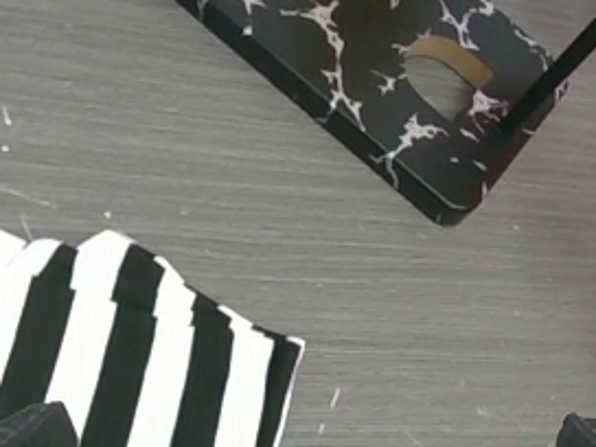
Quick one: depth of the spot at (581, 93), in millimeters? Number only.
544

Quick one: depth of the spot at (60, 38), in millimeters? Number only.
445

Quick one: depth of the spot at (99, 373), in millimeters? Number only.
364

